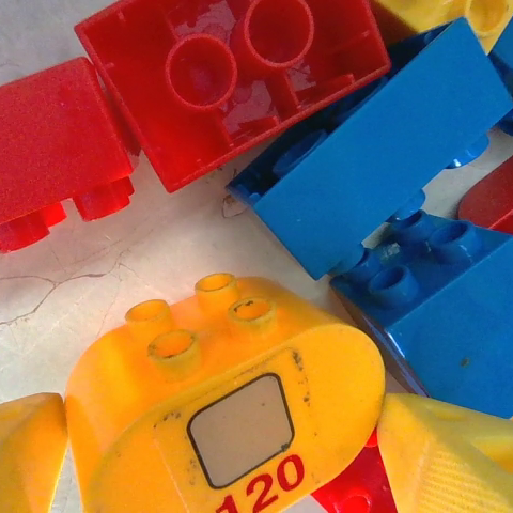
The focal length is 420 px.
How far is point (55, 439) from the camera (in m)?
0.087
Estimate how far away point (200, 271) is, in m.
0.107
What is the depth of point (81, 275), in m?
0.103
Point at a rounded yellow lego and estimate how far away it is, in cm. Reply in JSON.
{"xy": [231, 398], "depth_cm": 7.1}
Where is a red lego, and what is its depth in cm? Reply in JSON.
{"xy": [207, 77], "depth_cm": 7.6}
